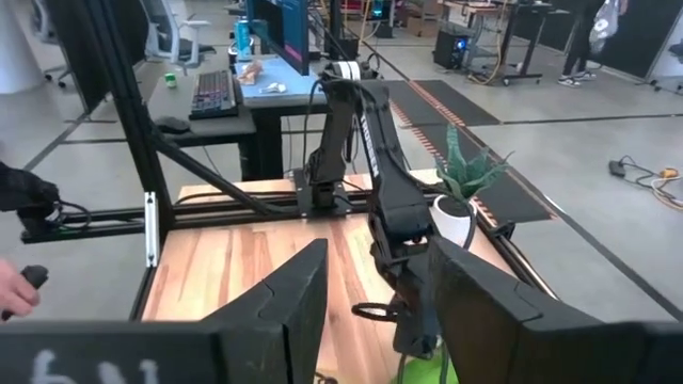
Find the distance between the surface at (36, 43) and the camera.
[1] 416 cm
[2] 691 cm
1
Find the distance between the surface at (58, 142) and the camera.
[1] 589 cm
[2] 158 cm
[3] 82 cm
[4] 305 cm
4
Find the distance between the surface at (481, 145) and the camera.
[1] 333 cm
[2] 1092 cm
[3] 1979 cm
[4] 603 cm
1
